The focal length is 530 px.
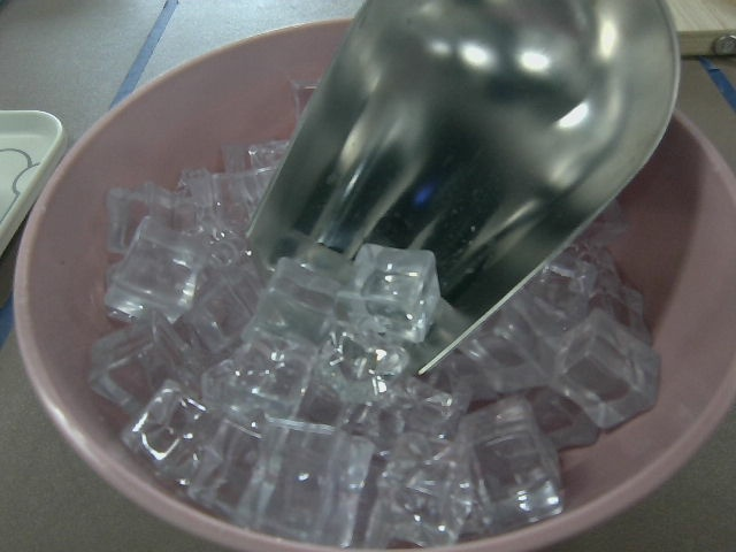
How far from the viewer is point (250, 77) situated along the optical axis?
214mm

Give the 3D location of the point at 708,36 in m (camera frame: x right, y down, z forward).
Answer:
(0.230, -0.165, 0.360)

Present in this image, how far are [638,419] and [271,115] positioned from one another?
0.572 ft

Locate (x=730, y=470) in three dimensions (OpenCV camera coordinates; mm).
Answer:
(134, 71, 196)

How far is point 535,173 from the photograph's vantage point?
0.575 feet

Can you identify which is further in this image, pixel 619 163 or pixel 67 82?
pixel 67 82

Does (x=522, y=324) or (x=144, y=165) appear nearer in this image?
(x=522, y=324)

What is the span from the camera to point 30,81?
0.38 meters

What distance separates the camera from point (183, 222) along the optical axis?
19.1cm

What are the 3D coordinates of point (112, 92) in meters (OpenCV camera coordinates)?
(-0.176, -0.129, 0.368)

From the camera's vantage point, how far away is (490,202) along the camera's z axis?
0.18 m

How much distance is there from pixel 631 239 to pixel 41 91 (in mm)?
389

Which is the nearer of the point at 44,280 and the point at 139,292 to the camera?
the point at 44,280

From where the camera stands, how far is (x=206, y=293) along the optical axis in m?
0.17

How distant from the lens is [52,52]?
40.5 cm

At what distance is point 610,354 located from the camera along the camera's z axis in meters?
0.15

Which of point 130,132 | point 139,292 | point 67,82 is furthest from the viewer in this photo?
point 67,82

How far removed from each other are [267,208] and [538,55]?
104 millimetres

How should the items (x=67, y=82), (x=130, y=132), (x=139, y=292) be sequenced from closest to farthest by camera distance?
(x=139, y=292) < (x=130, y=132) < (x=67, y=82)

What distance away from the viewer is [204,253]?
0.583 ft

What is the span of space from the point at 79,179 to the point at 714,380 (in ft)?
0.61

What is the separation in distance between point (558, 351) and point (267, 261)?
0.323 ft

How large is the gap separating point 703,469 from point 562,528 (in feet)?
0.44
